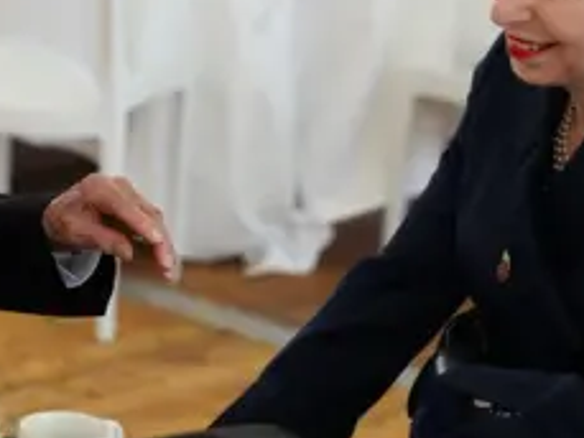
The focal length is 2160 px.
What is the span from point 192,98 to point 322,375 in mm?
2137

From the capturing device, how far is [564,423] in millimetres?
1698

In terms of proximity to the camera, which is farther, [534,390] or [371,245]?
[371,245]

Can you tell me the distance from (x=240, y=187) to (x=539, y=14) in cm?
232

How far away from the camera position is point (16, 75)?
3.86 metres

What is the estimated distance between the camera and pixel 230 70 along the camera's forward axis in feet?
13.4

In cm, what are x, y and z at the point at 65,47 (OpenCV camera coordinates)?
(-41, -31, 384)

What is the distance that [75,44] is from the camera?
3.83 metres

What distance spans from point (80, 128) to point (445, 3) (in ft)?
2.62

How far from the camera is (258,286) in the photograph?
428 centimetres

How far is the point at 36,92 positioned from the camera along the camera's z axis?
385cm

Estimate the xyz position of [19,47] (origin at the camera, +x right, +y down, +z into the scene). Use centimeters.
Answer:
(-49, -31, 387)

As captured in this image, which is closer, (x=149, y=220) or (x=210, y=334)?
(x=149, y=220)

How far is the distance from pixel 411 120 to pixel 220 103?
38cm

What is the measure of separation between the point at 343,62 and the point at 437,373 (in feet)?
7.46

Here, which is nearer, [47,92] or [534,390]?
[534,390]

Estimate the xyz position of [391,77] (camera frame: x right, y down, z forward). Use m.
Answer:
(0.19, -0.27, 4.21)

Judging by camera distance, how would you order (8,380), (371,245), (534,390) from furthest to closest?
(371,245) → (8,380) → (534,390)

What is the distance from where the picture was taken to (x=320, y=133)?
4227 millimetres

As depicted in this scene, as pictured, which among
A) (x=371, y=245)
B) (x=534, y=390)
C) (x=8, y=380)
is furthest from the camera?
(x=371, y=245)

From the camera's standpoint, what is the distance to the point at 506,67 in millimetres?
2062

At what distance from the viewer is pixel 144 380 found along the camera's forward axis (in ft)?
12.4

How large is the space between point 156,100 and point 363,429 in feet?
2.87
